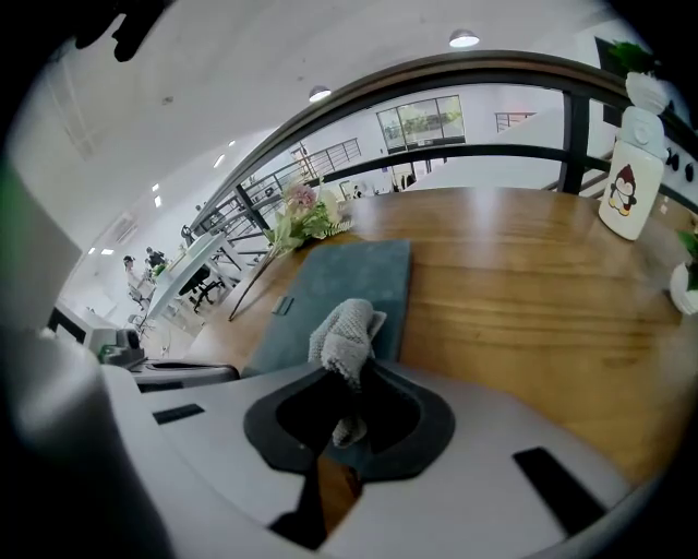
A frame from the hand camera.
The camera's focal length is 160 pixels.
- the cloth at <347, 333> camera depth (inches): 4.1
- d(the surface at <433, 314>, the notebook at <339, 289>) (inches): 3.6
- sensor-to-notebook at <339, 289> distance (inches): 6.5
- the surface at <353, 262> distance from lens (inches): 7.3
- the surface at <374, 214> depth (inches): 11.6
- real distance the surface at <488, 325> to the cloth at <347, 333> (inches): 4.3
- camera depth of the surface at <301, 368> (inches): 3.3
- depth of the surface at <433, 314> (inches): 5.1
